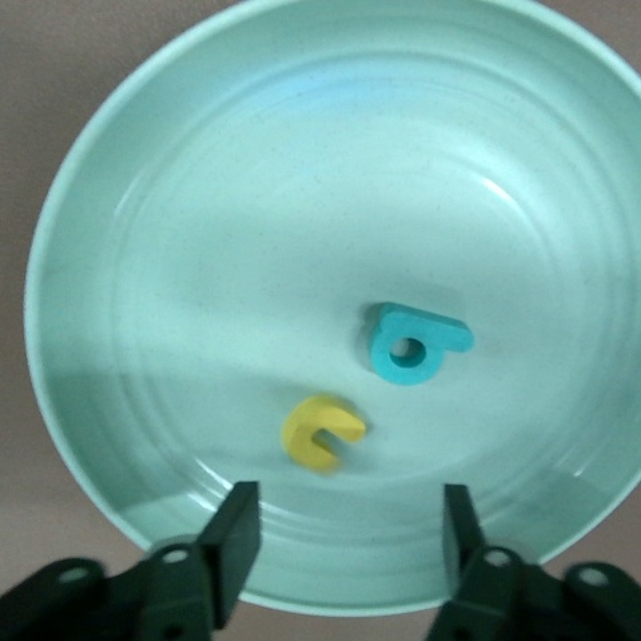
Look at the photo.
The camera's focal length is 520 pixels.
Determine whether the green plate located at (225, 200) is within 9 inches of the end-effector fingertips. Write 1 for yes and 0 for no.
1
